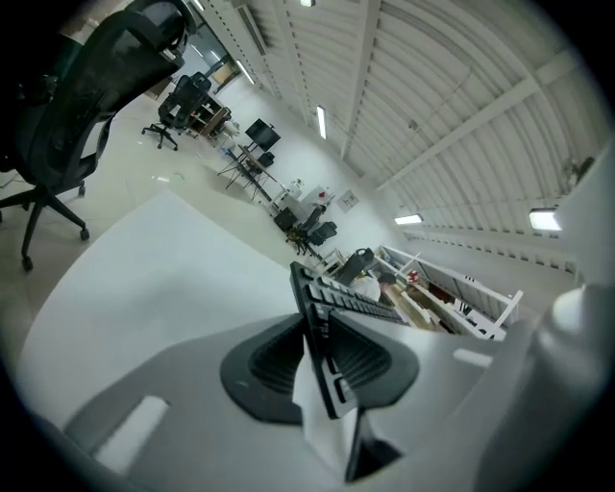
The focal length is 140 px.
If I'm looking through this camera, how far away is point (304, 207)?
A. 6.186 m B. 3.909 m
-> B. 3.909 m
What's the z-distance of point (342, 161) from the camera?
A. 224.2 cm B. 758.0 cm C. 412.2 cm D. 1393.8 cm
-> C. 412.2 cm
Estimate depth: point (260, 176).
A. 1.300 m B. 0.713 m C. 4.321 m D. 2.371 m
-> C. 4.321 m
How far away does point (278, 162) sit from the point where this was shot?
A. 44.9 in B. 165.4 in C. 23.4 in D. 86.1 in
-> B. 165.4 in
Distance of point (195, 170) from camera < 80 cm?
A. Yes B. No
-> B. No
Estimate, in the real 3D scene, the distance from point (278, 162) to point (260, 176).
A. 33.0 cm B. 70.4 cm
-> B. 70.4 cm
